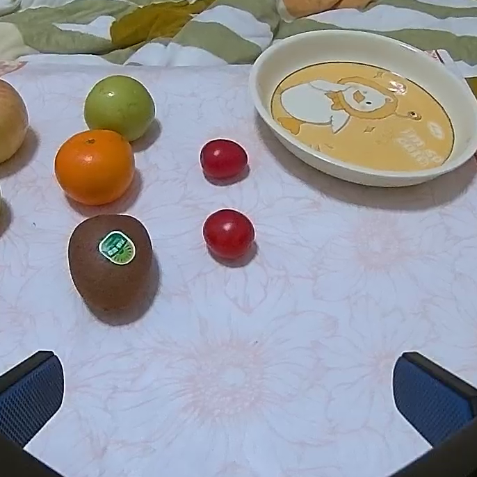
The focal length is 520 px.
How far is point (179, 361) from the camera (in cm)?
29.9
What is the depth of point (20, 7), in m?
0.951
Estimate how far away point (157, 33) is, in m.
0.825
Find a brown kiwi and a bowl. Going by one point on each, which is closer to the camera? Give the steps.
Brown kiwi: pixel (110, 256), depth ~ 29.9 cm
Bowl: pixel (373, 112), depth ~ 43.4 cm
Depths: 29.9 < 43.4
Closer: brown kiwi
